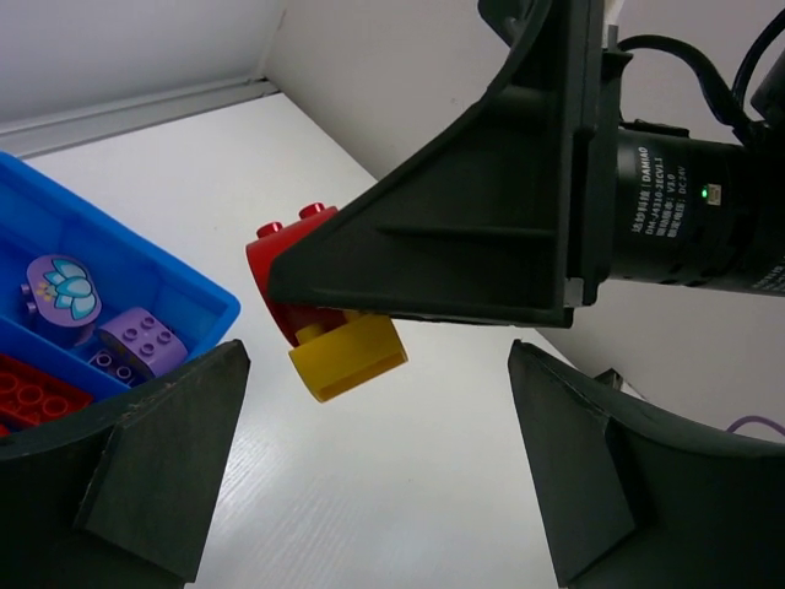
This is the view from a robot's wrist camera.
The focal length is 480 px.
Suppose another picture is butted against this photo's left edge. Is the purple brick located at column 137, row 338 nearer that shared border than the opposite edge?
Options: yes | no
yes
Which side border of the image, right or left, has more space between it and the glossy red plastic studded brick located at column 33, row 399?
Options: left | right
right
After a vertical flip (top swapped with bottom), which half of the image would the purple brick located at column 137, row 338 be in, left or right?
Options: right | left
left
